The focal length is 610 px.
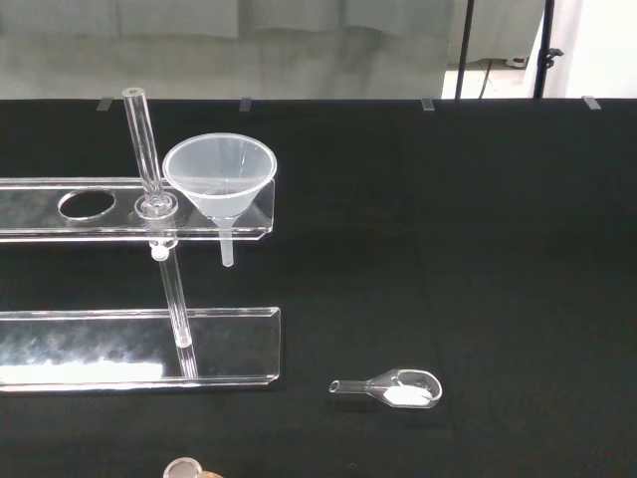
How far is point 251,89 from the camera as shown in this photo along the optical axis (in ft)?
4.215

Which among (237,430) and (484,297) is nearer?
(237,430)

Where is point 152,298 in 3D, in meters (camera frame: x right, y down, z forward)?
(-0.189, 0.065, 0.685)

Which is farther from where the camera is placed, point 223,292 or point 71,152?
point 71,152

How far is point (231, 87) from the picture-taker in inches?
50.47

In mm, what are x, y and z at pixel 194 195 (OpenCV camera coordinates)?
(-97, -34, 465)

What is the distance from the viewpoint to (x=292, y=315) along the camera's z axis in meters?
0.669

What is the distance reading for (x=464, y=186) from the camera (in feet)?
2.823

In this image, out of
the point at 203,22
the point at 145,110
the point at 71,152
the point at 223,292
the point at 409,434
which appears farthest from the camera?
the point at 203,22

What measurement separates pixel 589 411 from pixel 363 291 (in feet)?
0.846

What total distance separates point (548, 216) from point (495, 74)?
965mm

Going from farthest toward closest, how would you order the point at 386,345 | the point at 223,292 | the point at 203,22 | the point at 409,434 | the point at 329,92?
the point at 329,92, the point at 203,22, the point at 223,292, the point at 386,345, the point at 409,434

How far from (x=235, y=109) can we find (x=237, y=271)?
0.397 meters

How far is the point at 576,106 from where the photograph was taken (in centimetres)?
104.5

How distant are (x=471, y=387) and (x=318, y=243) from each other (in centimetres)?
26.2

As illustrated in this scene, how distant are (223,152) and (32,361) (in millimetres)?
304

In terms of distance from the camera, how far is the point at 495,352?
63.4 centimetres

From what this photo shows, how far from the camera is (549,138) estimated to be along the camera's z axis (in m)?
0.960

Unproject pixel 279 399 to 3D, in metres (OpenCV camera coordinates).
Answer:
(-0.040, 0.154, 0.586)

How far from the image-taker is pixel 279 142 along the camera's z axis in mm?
941

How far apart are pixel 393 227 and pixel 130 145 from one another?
1.397 ft

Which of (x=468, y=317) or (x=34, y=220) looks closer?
(x=34, y=220)

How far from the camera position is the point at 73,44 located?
47.66 inches
